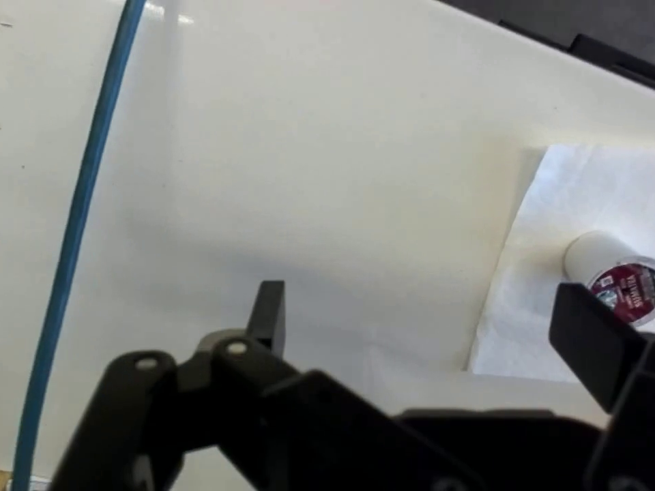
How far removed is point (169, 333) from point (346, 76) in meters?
0.223

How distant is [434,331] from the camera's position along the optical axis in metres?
0.359

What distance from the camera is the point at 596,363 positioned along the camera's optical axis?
0.134 meters

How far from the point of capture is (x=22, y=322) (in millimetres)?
371

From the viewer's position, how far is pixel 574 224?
31.7 centimetres

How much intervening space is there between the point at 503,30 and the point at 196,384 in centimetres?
24.8

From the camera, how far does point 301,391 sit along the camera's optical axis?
91 mm

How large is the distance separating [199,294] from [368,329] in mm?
123

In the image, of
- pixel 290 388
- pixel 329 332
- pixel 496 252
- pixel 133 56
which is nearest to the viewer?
pixel 290 388

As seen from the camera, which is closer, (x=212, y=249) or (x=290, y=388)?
(x=290, y=388)

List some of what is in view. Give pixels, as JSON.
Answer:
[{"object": "blue-green cable", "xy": [80, 198]}]

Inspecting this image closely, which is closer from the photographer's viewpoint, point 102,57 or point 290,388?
point 290,388

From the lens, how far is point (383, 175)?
308 millimetres

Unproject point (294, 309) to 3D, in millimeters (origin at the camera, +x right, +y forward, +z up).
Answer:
(-24, 355, -45)

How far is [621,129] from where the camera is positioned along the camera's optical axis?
29.0 centimetres

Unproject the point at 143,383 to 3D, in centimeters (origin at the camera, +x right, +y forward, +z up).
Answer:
(-3.7, 9.9, -2.8)

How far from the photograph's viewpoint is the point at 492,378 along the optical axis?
1.231 ft

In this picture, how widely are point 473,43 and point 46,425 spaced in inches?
17.08
